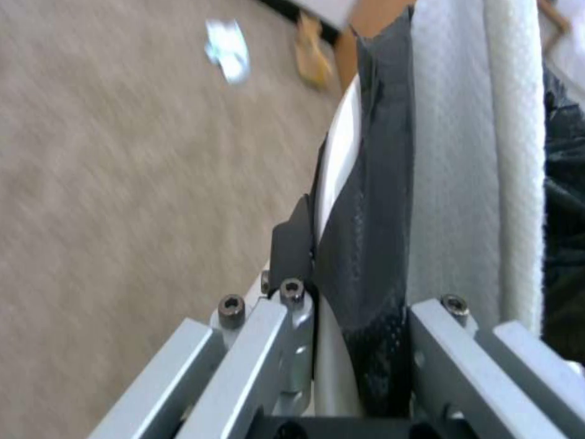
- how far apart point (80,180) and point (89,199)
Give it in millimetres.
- Estimated: 29 mm.
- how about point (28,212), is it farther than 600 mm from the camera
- No.
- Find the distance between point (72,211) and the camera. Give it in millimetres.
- 447 mm, roughly.
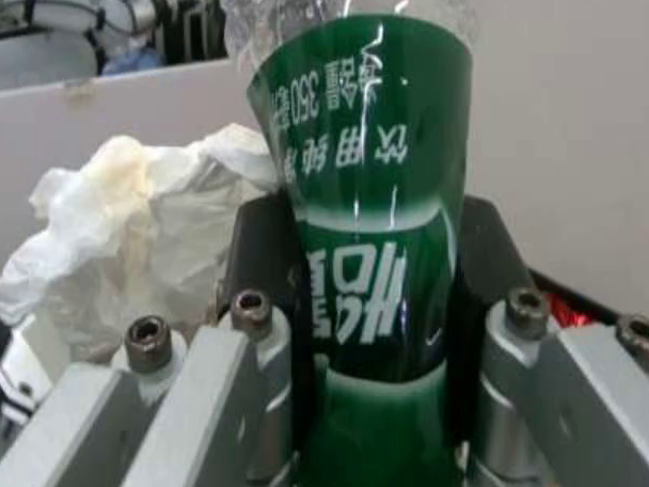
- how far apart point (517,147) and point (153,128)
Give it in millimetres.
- Estimated: 794 mm.
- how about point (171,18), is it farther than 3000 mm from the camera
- No.
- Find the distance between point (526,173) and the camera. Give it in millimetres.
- 1177 mm, roughly.
